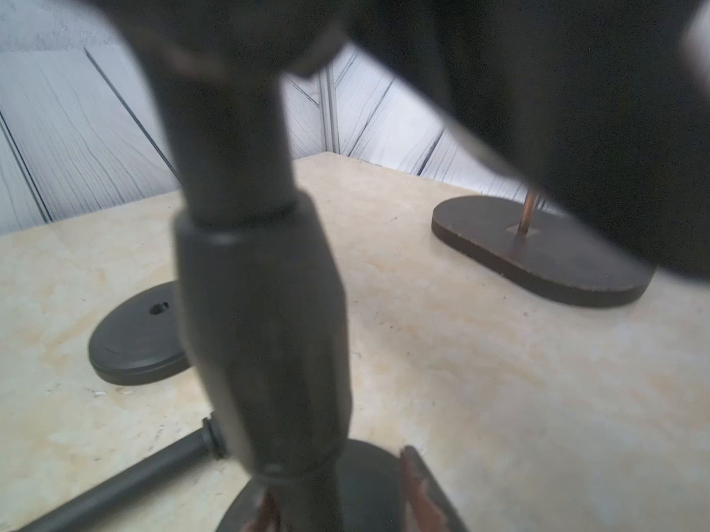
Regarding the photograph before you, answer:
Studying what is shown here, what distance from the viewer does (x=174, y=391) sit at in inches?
7.90

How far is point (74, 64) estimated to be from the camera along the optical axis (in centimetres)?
45.8

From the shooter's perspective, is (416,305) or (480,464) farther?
(416,305)

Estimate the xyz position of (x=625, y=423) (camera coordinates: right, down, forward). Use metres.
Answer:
(0.154, 0.084, 0.171)

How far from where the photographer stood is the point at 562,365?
0.205m

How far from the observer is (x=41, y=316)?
27.7 centimetres

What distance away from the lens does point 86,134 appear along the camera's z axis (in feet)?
1.603

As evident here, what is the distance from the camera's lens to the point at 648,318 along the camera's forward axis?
23.8cm

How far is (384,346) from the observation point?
0.226 m

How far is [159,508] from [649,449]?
259 millimetres

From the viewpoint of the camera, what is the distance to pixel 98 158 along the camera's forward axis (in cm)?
50.6

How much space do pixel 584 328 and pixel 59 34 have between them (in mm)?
741

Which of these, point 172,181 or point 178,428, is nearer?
point 178,428

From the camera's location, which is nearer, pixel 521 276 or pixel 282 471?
pixel 282 471

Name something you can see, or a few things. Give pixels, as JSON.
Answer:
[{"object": "black pole", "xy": [260, 322]}]

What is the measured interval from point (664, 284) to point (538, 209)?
0.438 ft

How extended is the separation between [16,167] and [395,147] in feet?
2.081

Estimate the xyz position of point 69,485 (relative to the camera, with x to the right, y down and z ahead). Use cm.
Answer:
(-15.9, 11.4, 15.3)
